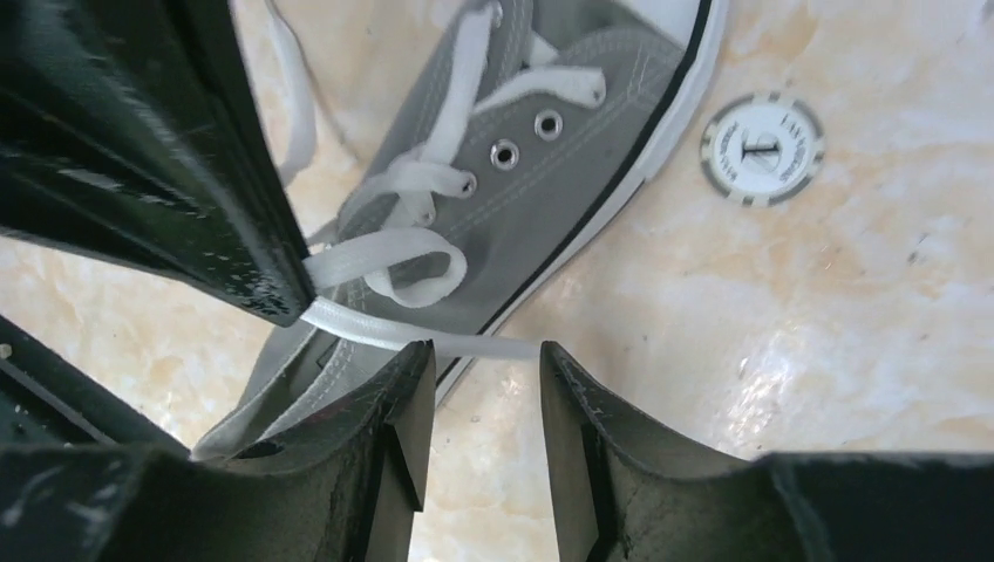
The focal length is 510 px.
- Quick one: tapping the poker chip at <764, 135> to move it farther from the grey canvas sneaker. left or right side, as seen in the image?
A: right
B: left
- B: left
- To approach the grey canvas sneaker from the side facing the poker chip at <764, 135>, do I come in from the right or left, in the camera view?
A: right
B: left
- A: right
